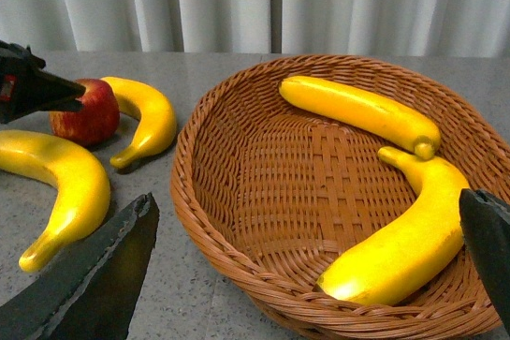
Operator: The apple at pixel [89, 126] or the basket at pixel [280, 185]: which one is nearer the camera?
Robot: Depth-wise, of the apple at pixel [89, 126] and the basket at pixel [280, 185], the nearer is the basket.
Operator: Estimate how far from the lens the curved banana at pixel [351, 105] is.
Robot: From the viewpoint of this photo, the curved banana at pixel [351, 105] is 38.0 cm away.
Operator: Determine the length of the curved banana at pixel [351, 105].
Robot: The longest side of the curved banana at pixel [351, 105] is approximately 17.0 cm.
Operator: the curved banana at pixel [351, 105] how wide
Robot: The estimated width of the curved banana at pixel [351, 105] is 3.8 cm.
